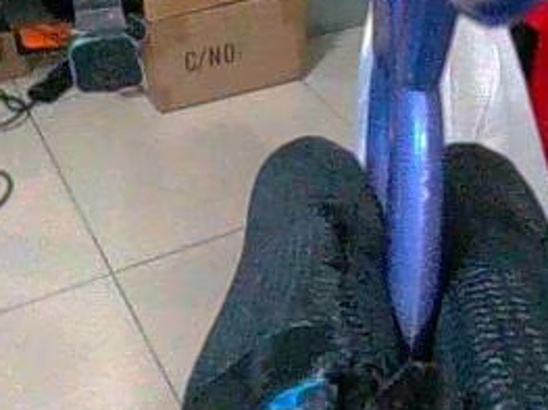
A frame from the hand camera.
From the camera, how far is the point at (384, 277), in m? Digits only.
0.071
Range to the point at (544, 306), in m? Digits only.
0.066
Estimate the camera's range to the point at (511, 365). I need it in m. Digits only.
0.061
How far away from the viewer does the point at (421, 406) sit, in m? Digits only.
0.065
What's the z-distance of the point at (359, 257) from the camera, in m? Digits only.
0.071
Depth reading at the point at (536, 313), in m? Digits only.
0.065
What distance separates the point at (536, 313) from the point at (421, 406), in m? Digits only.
0.011
